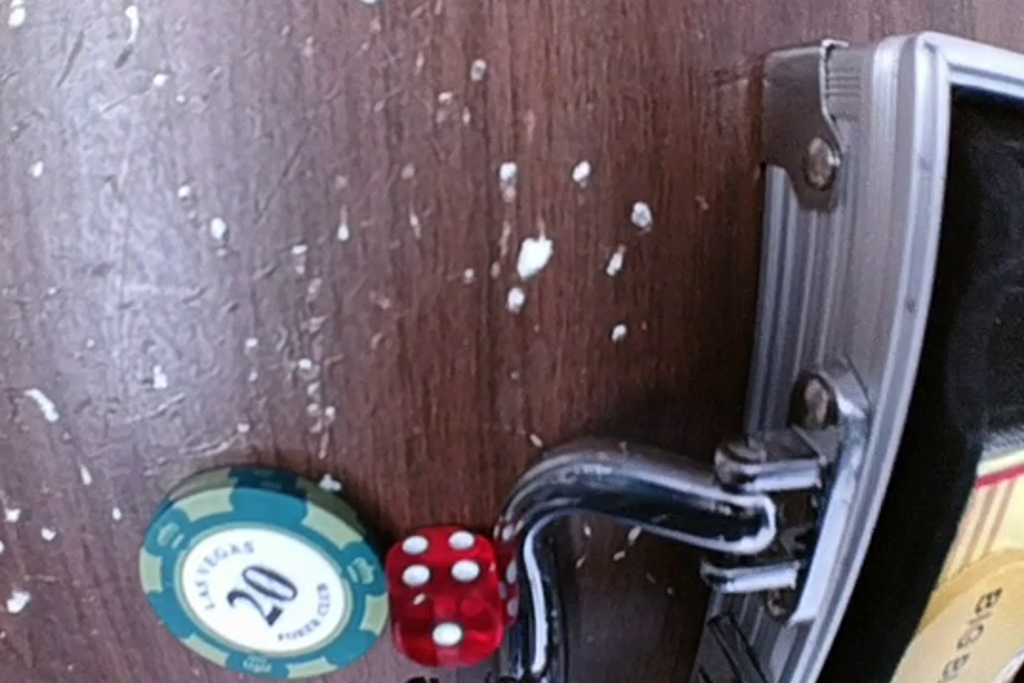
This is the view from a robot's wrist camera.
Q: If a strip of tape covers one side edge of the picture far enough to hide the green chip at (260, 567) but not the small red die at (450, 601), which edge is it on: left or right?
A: Left
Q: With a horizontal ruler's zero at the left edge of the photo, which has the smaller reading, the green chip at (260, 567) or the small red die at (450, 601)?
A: The green chip
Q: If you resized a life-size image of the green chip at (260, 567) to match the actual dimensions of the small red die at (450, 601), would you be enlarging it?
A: No
